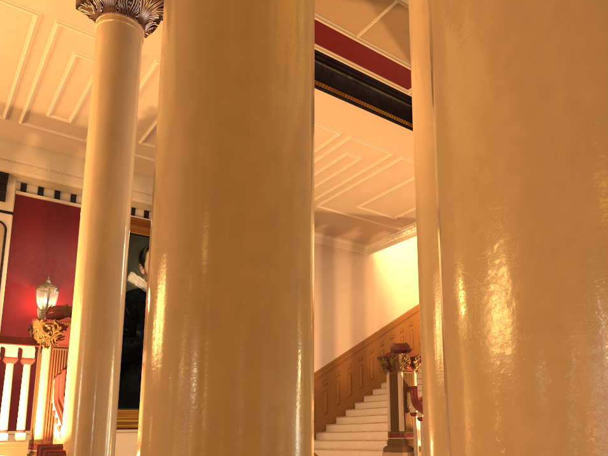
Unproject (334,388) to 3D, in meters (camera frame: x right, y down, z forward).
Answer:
(0.68, 3.30, 11.12)

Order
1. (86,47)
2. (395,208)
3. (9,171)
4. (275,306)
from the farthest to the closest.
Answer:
1. (395,208)
2. (9,171)
3. (86,47)
4. (275,306)

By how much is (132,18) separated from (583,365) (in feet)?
16.8

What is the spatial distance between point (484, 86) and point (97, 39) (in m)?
4.88

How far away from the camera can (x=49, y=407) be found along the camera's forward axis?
4.76 metres

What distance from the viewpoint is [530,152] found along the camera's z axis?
0.43 meters

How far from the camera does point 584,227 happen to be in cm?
38

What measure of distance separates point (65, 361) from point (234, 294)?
452 centimetres

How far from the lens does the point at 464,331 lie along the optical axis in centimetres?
46

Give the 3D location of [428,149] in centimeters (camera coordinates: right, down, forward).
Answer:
(38, -24, 176)

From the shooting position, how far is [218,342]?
3.27ft

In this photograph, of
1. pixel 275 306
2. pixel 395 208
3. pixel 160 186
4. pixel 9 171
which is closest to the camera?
pixel 275 306

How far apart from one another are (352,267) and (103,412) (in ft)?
29.4

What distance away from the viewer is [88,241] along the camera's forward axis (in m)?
4.18

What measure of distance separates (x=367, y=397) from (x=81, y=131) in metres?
7.30

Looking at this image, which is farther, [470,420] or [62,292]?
[62,292]

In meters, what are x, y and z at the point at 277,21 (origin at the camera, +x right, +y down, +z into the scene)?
(-0.06, -0.43, 1.27)

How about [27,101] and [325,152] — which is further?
[325,152]

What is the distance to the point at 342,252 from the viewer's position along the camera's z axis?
12.3m

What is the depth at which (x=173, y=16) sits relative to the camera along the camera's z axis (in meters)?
1.31

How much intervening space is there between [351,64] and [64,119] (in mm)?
3990

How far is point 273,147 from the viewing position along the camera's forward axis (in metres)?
1.16

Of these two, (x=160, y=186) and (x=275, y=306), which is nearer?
(x=275, y=306)
